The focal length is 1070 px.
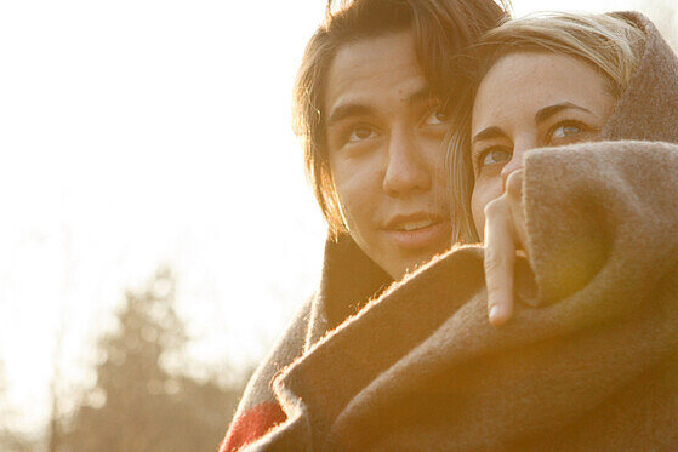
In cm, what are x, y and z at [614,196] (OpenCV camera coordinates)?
(38, -4, 149)

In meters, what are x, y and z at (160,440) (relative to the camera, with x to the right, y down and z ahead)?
(-3.44, 4.14, 20.54)

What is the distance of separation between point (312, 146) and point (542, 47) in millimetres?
1097

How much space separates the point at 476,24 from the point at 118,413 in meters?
18.9

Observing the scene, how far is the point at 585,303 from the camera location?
1.49m

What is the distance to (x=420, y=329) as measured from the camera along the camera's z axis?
5.98ft

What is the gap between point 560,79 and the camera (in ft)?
7.92

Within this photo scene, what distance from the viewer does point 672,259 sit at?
1.51m

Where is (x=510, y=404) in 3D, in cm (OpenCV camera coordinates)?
(25, 26, 158)

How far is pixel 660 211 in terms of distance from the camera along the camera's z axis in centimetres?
151

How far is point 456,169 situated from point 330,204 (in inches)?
25.9

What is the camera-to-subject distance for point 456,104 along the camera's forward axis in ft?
9.49

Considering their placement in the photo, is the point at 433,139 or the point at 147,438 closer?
the point at 433,139

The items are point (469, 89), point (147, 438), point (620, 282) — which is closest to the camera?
point (620, 282)

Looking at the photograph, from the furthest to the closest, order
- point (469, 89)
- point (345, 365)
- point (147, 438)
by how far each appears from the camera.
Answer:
point (147, 438)
point (469, 89)
point (345, 365)

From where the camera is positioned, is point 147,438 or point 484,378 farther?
point 147,438

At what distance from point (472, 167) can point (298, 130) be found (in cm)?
96

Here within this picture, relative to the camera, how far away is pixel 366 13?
3.25 meters

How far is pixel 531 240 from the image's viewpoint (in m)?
1.53

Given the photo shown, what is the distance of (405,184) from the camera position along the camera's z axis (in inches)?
116

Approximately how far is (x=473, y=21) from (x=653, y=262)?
1736mm

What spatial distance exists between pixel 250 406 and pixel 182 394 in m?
19.4
